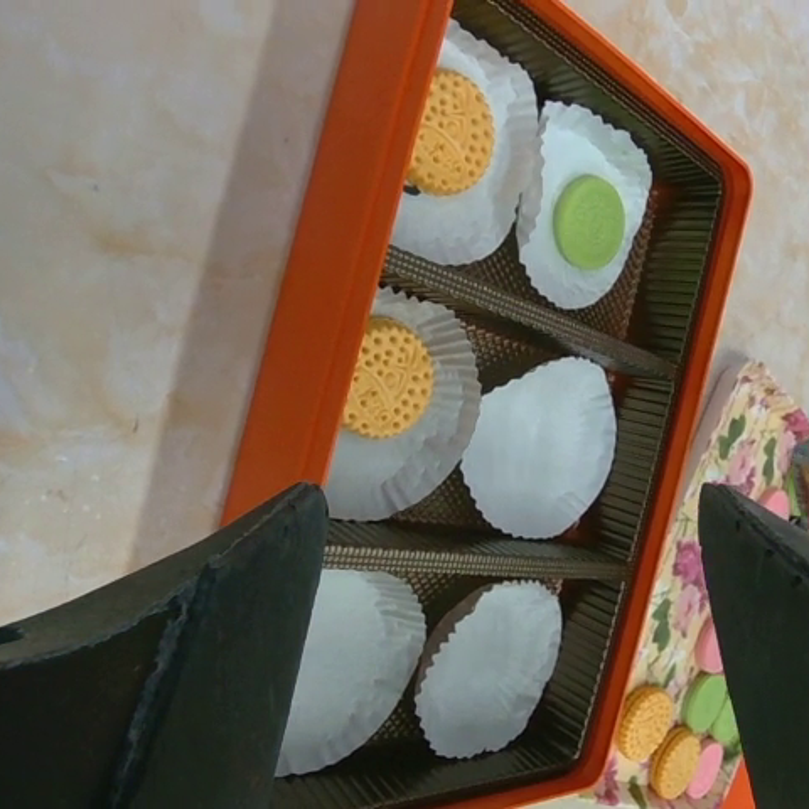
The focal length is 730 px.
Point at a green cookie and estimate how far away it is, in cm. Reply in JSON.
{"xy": [589, 214], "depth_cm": 35.8}
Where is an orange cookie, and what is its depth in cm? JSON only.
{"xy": [390, 391], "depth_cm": 29.1}
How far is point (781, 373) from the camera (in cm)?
53.7
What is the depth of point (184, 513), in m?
0.261
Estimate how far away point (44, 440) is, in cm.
22.7
